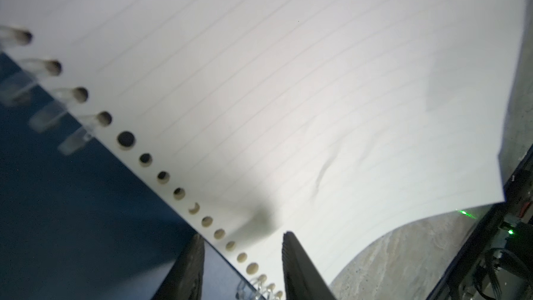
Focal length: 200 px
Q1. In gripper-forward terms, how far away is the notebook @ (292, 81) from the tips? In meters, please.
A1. About 0.02 m

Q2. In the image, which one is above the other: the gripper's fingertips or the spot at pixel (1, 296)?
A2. The gripper's fingertips

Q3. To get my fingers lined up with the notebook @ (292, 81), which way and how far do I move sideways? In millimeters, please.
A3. Right: 20 mm

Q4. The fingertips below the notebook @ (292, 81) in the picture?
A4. Yes

